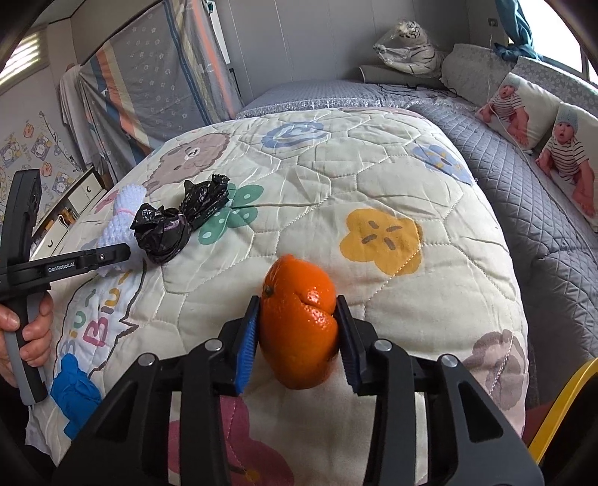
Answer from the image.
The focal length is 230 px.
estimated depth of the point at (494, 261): 12.7 centimetres
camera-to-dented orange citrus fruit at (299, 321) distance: 9.1 centimetres
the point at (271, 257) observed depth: 17.4 centimetres
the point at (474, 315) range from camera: 10.1 centimetres
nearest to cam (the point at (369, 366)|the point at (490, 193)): the point at (369, 366)
